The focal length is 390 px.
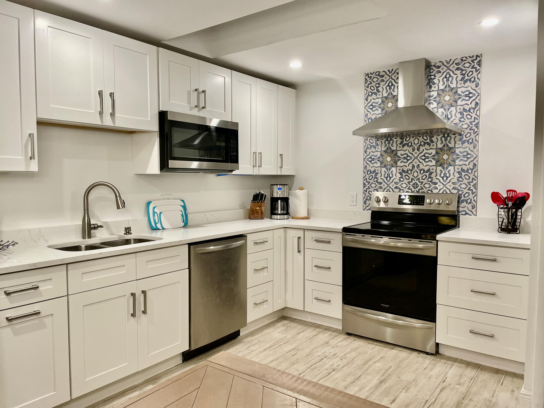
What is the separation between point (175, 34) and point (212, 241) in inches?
59.6

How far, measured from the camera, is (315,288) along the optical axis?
352cm

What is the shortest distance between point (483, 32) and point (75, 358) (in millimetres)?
3286

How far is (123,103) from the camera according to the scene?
2.63m

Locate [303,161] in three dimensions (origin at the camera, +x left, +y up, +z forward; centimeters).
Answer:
(-34, 47, 431)

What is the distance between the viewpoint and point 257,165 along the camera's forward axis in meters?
3.81

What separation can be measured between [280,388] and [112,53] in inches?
90.1

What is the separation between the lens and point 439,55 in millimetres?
3209

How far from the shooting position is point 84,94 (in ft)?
7.93

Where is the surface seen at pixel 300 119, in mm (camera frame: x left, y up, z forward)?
(-316, 935, 4312)

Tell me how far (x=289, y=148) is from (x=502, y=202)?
2.08 metres

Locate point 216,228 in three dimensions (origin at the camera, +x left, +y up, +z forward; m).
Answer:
(0.46, -0.20, 3.27)

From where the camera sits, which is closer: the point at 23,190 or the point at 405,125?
the point at 23,190

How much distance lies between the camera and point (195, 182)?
3594 mm

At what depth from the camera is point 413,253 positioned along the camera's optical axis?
2941 mm

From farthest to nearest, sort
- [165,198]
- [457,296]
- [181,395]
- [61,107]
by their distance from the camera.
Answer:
1. [165,198]
2. [457,296]
3. [61,107]
4. [181,395]

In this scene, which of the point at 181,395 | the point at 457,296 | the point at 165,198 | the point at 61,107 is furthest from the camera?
the point at 165,198

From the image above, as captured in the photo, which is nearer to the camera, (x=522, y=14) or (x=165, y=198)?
(x=522, y=14)

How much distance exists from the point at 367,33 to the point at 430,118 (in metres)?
0.84

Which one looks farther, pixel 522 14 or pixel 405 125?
pixel 405 125

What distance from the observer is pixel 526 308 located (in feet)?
8.36

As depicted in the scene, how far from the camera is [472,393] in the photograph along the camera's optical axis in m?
2.40

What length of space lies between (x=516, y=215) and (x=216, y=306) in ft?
7.66
